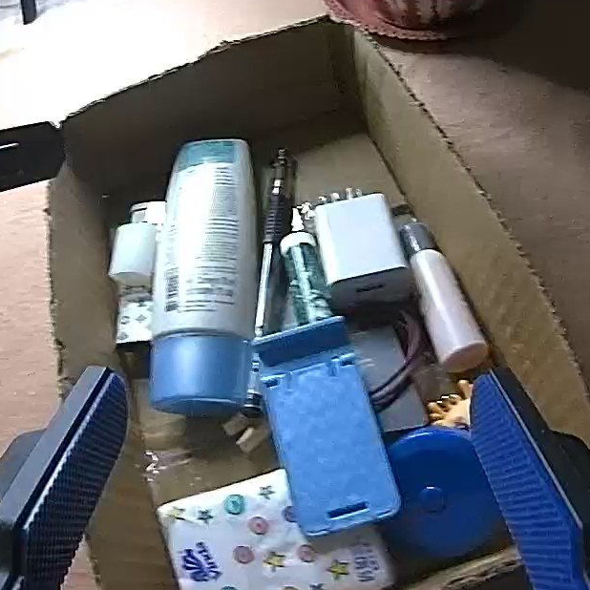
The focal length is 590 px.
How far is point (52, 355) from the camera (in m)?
0.283
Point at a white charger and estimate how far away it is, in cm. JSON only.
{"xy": [361, 252], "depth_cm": 24.6}
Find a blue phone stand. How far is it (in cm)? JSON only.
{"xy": [327, 424], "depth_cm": 20.0}
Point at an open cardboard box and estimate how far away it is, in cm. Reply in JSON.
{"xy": [485, 219], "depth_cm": 21.6}
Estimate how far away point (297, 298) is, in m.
0.246
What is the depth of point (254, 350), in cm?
22.0
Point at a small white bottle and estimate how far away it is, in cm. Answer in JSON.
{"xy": [134, 249], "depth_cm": 27.9}
